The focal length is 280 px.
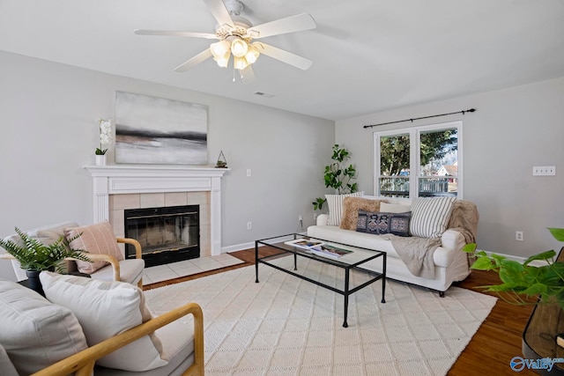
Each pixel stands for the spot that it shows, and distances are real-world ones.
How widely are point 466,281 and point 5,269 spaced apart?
15.9ft

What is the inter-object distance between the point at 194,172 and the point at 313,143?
8.40ft

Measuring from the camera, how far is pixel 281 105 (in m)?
4.76

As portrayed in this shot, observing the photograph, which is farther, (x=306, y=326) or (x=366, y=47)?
(x=366, y=47)

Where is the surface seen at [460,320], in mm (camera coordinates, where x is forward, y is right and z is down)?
(2289, 1448, 1072)

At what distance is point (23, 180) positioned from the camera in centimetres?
289

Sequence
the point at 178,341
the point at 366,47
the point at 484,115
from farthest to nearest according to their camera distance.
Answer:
the point at 484,115
the point at 366,47
the point at 178,341

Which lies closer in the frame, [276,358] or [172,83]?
[276,358]

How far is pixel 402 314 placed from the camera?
238 centimetres

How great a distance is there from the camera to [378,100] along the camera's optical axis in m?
4.44

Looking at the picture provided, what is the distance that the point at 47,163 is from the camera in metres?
3.01

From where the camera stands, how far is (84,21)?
2.23 m

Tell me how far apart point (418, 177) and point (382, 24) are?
123 inches

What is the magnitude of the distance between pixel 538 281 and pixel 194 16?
8.17 ft

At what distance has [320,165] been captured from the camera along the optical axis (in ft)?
18.8

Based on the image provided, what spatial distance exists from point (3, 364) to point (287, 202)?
4522mm

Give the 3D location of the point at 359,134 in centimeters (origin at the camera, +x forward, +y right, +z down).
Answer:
(552, 153, -105)

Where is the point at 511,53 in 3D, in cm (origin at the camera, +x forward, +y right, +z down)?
(279, 227, -133)

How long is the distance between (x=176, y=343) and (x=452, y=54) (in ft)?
10.9

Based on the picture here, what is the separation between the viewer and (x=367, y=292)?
9.27 ft

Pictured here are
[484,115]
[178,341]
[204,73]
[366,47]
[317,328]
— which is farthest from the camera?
[484,115]

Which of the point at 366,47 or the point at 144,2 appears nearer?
the point at 144,2

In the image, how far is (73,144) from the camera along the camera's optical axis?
315cm
